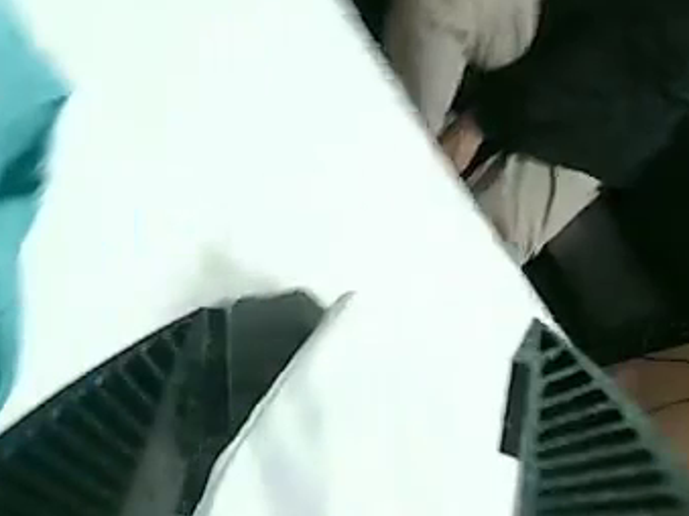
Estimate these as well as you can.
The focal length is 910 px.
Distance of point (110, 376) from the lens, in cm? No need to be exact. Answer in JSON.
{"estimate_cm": 11}
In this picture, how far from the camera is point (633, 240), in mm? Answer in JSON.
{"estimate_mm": 1768}
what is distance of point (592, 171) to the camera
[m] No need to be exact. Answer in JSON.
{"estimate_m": 1.55}
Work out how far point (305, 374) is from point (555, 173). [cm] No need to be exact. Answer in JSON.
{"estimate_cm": 134}
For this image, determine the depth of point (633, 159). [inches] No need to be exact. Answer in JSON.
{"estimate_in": 61}
